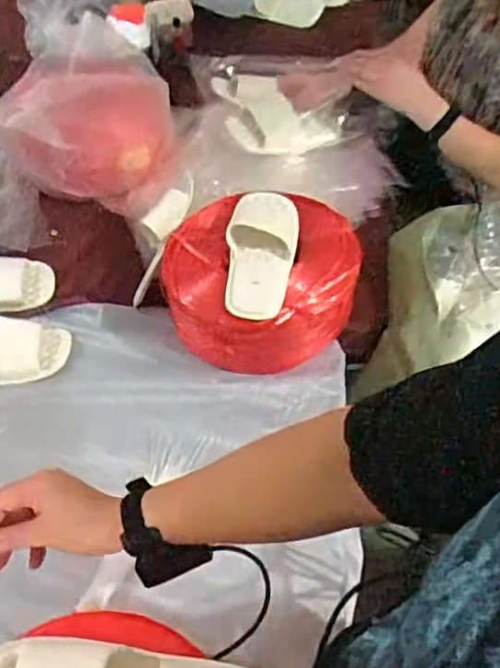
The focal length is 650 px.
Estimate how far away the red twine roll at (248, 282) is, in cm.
103.1
